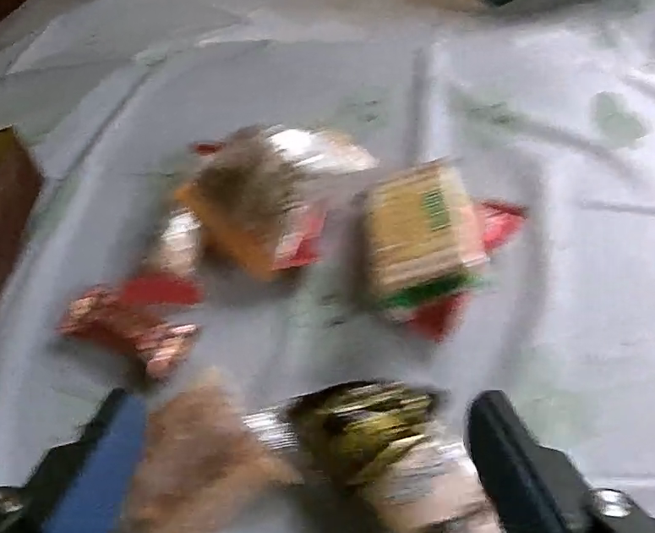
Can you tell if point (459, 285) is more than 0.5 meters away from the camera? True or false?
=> false
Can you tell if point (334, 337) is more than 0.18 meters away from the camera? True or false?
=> true
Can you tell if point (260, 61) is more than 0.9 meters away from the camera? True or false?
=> false
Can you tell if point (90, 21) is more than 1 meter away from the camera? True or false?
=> false
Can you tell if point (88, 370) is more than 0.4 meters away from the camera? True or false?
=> false
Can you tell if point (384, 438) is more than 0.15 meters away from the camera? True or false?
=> true
